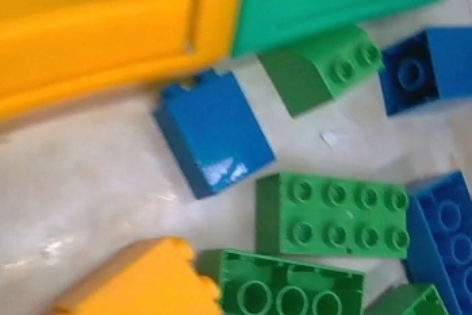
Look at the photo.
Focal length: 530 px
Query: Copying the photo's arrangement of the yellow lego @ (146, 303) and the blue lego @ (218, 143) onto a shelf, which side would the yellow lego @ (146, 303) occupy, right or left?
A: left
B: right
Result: A: left
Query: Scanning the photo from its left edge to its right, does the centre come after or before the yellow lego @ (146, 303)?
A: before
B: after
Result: B: after
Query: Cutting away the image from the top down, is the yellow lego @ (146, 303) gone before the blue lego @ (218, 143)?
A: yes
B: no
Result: B: no
